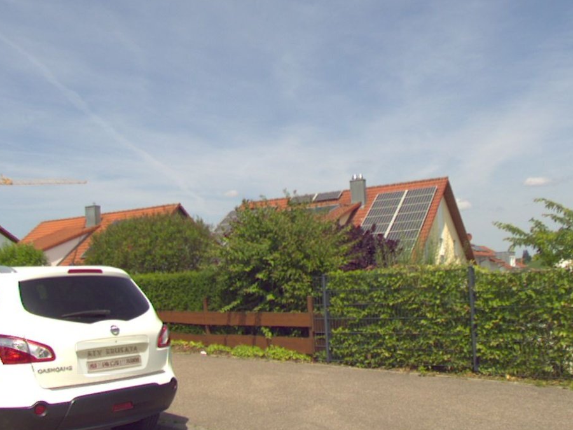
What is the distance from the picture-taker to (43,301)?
4730 millimetres

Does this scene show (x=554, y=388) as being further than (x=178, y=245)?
No

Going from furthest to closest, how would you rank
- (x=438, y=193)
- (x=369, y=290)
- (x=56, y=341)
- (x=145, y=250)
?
1. (x=438, y=193)
2. (x=145, y=250)
3. (x=369, y=290)
4. (x=56, y=341)

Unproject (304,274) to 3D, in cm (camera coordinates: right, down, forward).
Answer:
(28, 91, 988)

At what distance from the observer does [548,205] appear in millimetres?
14668

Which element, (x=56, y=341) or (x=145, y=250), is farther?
(x=145, y=250)

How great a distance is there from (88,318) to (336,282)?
5.01 m

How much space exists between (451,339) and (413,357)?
0.60m

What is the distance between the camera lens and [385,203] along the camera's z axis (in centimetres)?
3096

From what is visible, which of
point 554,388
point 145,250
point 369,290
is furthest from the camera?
point 145,250

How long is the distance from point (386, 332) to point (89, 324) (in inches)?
192

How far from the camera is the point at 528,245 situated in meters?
15.2

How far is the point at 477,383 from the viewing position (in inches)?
291

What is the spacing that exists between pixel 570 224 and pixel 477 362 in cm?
842

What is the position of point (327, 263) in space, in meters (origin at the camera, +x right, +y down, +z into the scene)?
(0.64, 0.74, 9.96)

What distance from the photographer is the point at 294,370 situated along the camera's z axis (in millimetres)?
8727

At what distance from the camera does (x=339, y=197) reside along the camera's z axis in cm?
3357

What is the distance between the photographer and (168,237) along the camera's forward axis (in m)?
14.0

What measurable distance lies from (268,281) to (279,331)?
32.9 inches

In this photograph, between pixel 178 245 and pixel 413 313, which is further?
pixel 178 245

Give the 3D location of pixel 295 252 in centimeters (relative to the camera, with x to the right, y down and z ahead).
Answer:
(13, 59, 1015)

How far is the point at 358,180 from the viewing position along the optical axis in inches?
1260

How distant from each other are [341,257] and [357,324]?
182cm
